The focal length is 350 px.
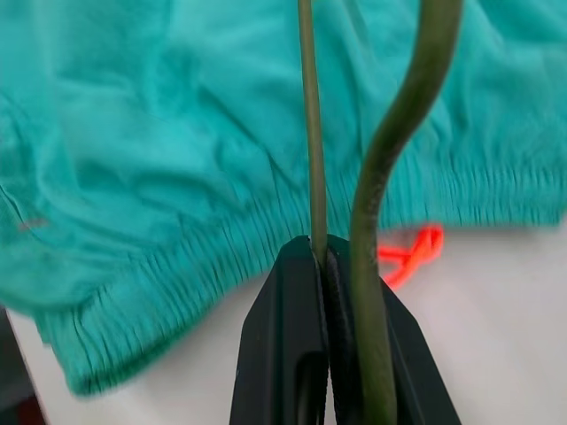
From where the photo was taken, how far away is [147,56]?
0.124 m

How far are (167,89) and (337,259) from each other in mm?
88

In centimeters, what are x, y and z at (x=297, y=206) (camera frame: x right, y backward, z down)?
(0.6, -11.3, -0.2)

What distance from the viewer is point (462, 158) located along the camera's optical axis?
0.125 m

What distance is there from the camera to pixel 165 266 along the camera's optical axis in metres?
0.109

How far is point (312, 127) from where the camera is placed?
89 millimetres

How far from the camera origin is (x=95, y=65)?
12.5 cm

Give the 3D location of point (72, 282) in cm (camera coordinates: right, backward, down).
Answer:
(-6.7, -11.0, 2.3)

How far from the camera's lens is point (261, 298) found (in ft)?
0.229

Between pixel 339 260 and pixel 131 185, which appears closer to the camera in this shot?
pixel 339 260

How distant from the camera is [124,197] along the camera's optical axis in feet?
0.361

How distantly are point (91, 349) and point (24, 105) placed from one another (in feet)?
0.297

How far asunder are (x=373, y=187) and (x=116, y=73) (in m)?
0.108

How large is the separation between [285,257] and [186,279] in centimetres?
4.7

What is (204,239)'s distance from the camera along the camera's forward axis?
109 millimetres

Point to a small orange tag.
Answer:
[410, 258]

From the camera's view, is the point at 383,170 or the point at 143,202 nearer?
the point at 383,170

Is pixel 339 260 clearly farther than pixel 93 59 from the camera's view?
No
